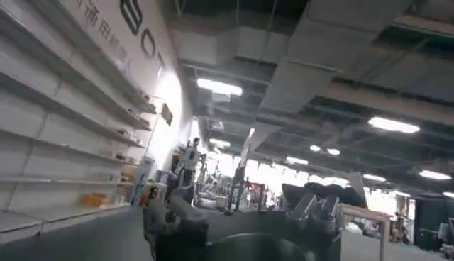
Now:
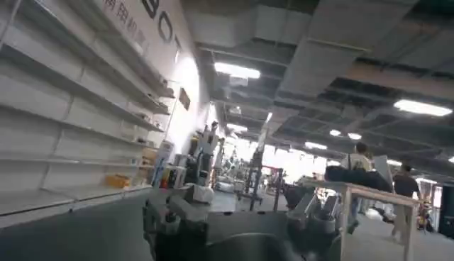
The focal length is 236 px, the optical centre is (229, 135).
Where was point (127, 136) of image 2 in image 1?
[105, 153]
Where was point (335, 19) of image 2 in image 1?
[312, 41]
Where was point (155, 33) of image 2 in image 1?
[138, 50]
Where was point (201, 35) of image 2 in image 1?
[185, 53]
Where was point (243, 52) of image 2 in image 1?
[225, 70]
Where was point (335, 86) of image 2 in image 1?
[314, 104]
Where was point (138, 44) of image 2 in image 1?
[120, 60]
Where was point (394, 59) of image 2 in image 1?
[366, 80]
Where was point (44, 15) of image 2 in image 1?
[19, 31]
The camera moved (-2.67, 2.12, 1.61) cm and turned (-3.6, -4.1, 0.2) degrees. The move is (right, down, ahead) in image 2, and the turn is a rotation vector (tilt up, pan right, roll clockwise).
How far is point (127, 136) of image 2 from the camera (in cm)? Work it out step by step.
Same point in image 1: (105, 153)
Lens distortion: small
Corrected for the turn = (105, 153) rotated by (3.6, 4.1, -0.2) degrees = (126, 138)
Disparity in y = 138 − 136 = 2 px, too small to triangulate
Depth by eye ≈ 314.6 cm
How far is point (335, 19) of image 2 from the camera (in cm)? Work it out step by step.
Same point in image 1: (312, 41)
Lens distortion: small
Corrected for the turn = (312, 41) rotated by (3.6, 4.1, -0.2) degrees = (334, 20)
Disparity in x = 334 − 335 = -1 px, too small to triangulate
Depth by eye ≈ 329.6 cm
